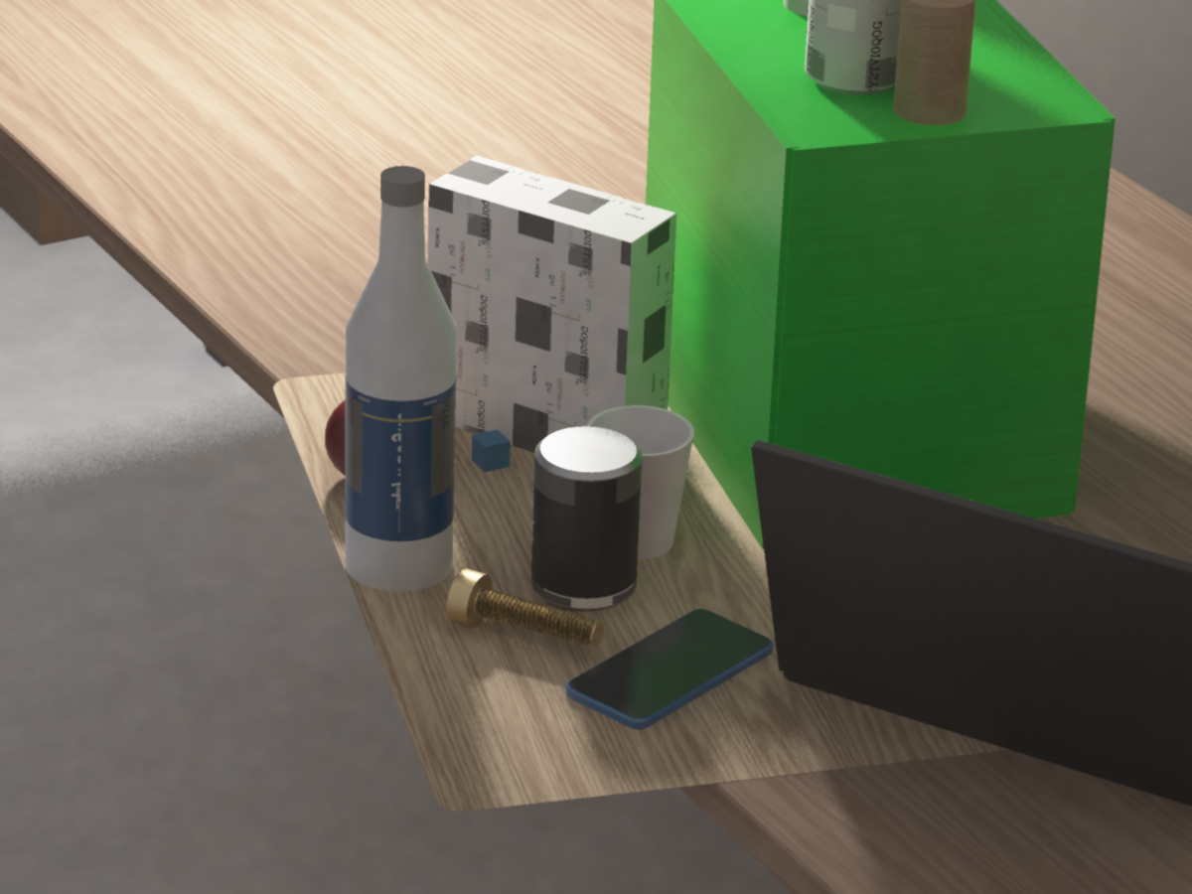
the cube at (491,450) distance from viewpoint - 9.6 ft
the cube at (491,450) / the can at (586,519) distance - 0.7 ft
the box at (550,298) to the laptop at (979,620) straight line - 1.6 ft
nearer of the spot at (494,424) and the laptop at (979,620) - The laptop at (979,620)
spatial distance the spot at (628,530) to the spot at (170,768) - 4.6 ft
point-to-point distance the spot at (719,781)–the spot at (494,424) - 1.6 ft
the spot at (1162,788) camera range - 8.4 ft
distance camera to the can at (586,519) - 8.9 ft
